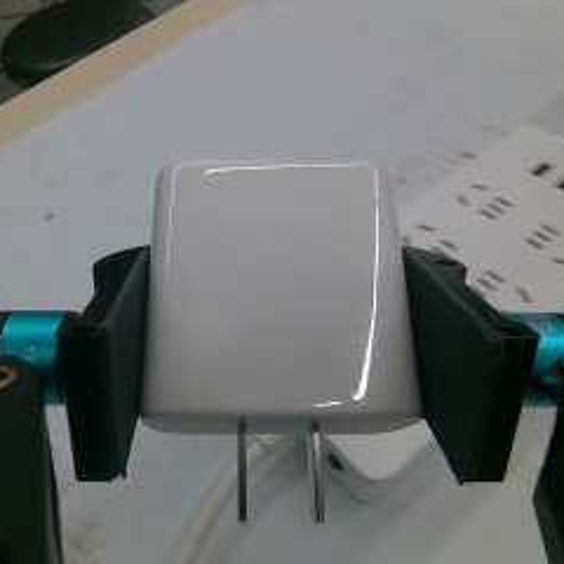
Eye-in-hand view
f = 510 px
- Leaving out the nearer of the glossy white square charger block near [280, 353] and the power strip to the camera, is the power strip the one left?
[a] no
[b] yes
- [b]
- Sweeping sideways from the photo's centre, which direction gets you to the edge without ever passing the power strip, right or left?
[a] left
[b] right
- [a]
- Were the two exactly the same model, which would appear tinier in this gripper's view, the power strip or the glossy white square charger block near [280, 353]?
[a] the power strip
[b] the glossy white square charger block
- [a]
- For someone standing behind the camera and looking the same way, is the power strip to their left or right?
[a] right
[b] left
- [a]
